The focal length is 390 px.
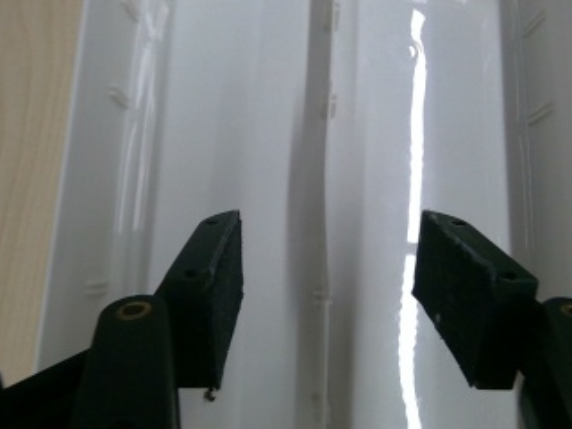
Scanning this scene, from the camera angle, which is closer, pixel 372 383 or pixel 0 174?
pixel 372 383

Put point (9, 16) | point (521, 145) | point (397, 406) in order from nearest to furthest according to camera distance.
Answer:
point (397, 406), point (521, 145), point (9, 16)

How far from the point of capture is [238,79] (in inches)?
10.58

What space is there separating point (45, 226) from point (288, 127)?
177 mm

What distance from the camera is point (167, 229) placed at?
0.249m

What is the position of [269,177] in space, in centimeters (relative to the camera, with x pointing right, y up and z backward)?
(-1.1, 2.4, -25.7)

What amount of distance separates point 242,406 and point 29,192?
0.659 feet

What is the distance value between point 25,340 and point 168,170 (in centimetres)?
14.3

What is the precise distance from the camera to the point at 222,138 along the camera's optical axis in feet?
0.860

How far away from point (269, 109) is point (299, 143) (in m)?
0.032

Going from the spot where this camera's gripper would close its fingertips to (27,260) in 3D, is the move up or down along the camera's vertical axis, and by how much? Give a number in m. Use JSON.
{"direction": "down", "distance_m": 0.023}

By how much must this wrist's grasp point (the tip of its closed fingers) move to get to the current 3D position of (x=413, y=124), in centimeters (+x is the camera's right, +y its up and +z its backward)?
(7.4, 6.9, -14.8)

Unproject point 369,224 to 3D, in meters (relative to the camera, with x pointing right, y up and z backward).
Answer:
(0.054, -0.006, -0.249)

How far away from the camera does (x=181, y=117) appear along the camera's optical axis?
0.862 ft

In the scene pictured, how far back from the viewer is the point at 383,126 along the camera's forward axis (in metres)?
0.260

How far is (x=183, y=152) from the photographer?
259 millimetres

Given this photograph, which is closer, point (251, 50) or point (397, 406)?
point (397, 406)

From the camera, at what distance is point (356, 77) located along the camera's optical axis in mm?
267

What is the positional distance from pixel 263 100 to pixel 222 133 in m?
0.036

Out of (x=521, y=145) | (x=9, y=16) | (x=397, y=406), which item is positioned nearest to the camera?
(x=397, y=406)

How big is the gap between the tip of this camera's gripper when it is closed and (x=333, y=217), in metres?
0.139

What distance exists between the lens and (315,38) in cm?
27.1

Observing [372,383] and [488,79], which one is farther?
[488,79]

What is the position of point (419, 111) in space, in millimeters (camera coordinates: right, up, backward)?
(91, 70, -263)

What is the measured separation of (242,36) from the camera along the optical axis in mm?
274

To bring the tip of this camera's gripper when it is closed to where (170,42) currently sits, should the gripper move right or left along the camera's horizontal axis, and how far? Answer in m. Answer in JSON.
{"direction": "left", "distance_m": 0.093}
